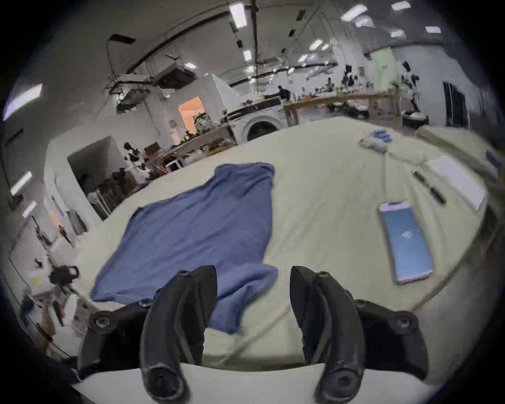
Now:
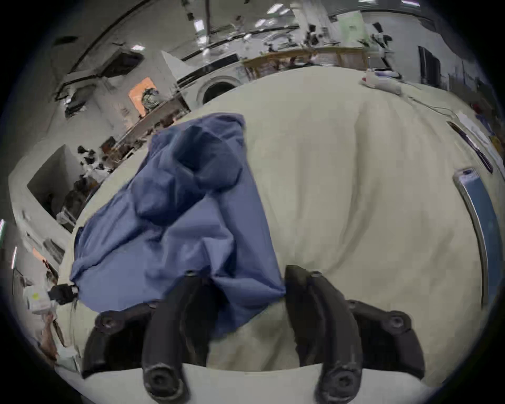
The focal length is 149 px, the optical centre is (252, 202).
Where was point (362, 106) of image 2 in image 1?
[343, 165]
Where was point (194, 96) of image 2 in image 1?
[240, 130]
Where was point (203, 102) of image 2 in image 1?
[248, 137]
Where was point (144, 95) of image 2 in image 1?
[197, 118]
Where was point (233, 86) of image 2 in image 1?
[274, 127]
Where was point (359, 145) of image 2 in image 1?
[323, 189]
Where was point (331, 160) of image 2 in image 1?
[306, 195]
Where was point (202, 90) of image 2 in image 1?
[248, 126]
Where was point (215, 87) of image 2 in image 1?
[258, 124]
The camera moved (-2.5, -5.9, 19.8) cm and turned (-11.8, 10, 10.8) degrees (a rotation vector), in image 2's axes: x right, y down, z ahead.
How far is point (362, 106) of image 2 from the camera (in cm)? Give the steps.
Same point in image 1: (343, 165)
Lens distortion: too large to triangulate
Depth by eye ≈ 17.3 cm
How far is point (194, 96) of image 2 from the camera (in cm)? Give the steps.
Same point in image 1: (240, 130)
Lens distortion: too large to triangulate
Depth by eye ≈ 103.6 cm
